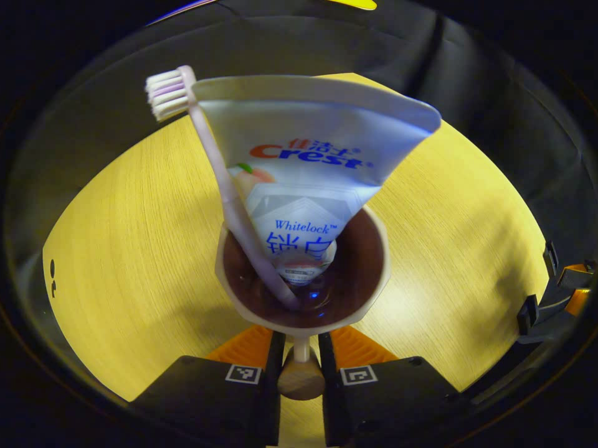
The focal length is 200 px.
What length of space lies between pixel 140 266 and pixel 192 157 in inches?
7.20

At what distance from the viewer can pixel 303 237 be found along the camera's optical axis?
6.9 cm

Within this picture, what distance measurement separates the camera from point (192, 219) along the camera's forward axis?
0.675 ft

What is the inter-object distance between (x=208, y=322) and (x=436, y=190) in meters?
0.314

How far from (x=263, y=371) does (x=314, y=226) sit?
7.1 cm

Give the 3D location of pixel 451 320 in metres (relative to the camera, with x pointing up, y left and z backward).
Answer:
(-0.116, -0.164, -0.142)

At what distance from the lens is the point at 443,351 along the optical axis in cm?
12.7

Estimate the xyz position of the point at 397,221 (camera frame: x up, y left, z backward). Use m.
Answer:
(0.004, -0.106, -0.198)

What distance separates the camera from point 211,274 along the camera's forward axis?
0.600 feet

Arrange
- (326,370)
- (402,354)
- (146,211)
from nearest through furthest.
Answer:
(326,370), (402,354), (146,211)

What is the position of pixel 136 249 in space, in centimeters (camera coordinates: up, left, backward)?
(-3.5, 21.1, -19.2)

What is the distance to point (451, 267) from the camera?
0.554ft

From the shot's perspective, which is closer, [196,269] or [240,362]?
[240,362]

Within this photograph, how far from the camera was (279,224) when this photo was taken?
0.066m

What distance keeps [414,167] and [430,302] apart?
0.625 ft

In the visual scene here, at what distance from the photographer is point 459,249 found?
0.177 meters

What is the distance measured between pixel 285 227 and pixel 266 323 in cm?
4.8

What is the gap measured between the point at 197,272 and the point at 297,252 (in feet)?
0.507

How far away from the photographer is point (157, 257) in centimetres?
18.8

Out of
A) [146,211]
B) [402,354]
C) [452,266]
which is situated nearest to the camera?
[402,354]

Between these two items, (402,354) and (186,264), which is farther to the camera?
(186,264)

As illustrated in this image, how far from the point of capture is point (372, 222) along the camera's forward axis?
9.0 cm

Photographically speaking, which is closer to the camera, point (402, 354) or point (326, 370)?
point (326, 370)
